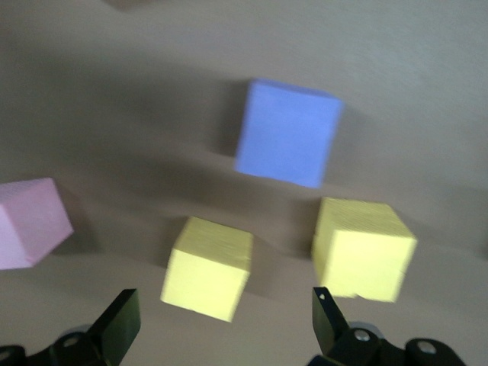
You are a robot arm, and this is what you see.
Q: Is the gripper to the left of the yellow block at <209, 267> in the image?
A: no
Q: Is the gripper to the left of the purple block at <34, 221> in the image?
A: no
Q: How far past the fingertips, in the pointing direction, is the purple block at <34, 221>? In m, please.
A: 0.107 meters
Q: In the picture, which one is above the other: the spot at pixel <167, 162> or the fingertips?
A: the spot at pixel <167, 162>
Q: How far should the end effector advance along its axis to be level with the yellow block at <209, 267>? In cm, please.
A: 7.9 centimeters
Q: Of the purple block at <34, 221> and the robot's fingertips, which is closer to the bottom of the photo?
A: the robot's fingertips
